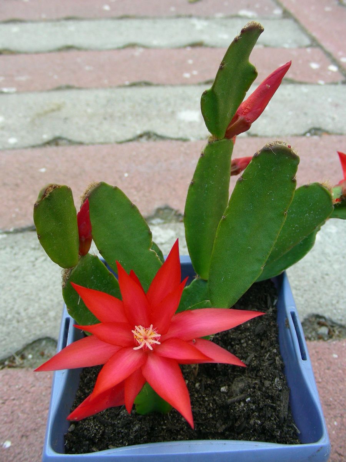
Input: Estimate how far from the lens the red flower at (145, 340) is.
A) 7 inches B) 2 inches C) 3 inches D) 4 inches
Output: A
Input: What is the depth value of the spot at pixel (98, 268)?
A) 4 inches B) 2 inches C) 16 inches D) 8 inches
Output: D
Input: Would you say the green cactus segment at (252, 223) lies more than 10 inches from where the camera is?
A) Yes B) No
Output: B
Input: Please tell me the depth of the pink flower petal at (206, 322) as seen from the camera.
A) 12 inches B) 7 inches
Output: B
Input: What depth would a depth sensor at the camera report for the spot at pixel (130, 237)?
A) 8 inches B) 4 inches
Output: A
